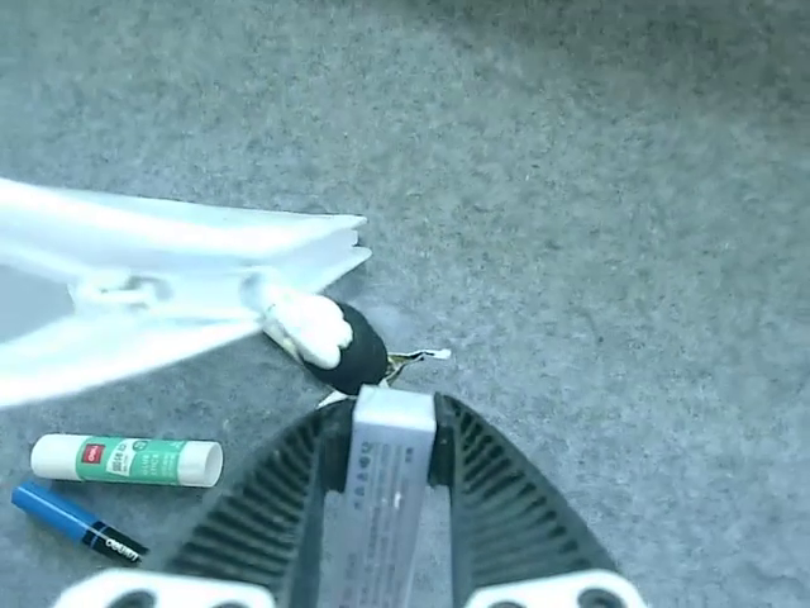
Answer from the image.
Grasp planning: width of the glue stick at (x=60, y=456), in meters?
It measures about 0.019 meters.

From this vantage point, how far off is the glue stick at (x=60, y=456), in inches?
About 10.0 inches from the camera.

